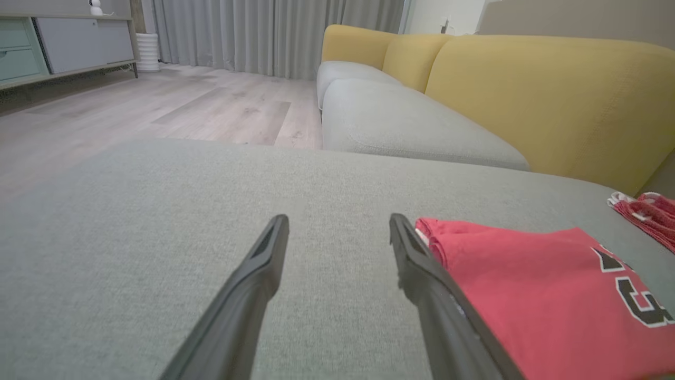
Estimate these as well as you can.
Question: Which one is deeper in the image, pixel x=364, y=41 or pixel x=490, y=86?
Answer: pixel x=364, y=41

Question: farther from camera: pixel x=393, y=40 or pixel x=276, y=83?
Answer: pixel x=276, y=83

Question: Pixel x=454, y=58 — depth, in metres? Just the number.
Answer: 1.28

